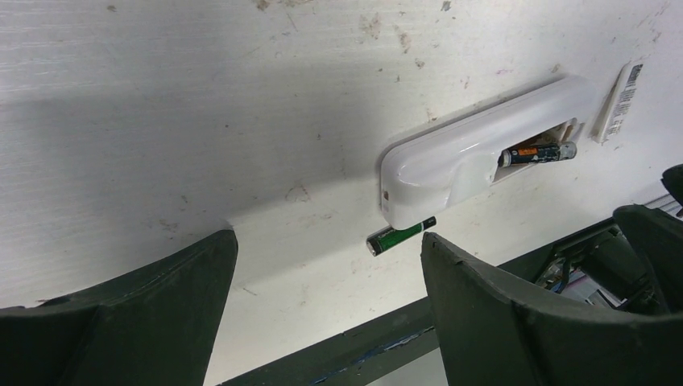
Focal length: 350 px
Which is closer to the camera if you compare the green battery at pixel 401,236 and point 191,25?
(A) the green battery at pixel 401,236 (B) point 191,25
B
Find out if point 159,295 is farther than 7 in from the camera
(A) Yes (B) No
B
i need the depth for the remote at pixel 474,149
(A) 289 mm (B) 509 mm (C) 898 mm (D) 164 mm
D
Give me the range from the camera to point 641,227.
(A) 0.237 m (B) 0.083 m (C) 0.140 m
C
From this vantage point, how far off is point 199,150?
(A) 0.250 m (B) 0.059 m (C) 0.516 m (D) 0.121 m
D
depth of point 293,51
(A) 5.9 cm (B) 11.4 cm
B
